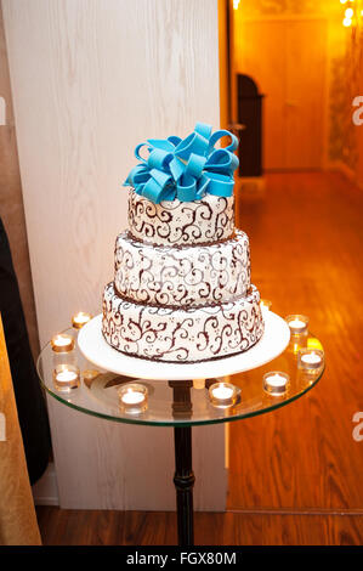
**Tell me how far into the scene the bottom cake tier at (181,328) sits, measured from the camera.
Options: 1.61 m | 0.88 m | 2.97 m**
1.61 m

**What's the straight distance from the three-tier wedding cake at (182,256) over to the bottom cake tier at (181,328)?
Options: 0.26 m | 0.06 m | 0.13 m**
0.13 m

**Determine the distance from the black metal table leg at (183,462) to the white cake stand plate at (182,369).
Options: 0.26 m | 0.54 m**
0.26 m

**I'd like to know the distance between the point at (54,215) and the turquoise ribbon bow at (185,167).
Options: 1.06 m | 1.66 m | 2.60 m | 0.68 m**
0.68 m

**What is the depth value of the three-tier wedding cake at (182,256)?
Options: 0.25 m | 0.86 m | 1.60 m | 0.46 m**
1.60 m

**Can you measure the point at (56,348) to the glass table top at (177,391)?
Options: 1.67 m | 0.96 m | 0.55 m | 0.32 m**
0.32 m

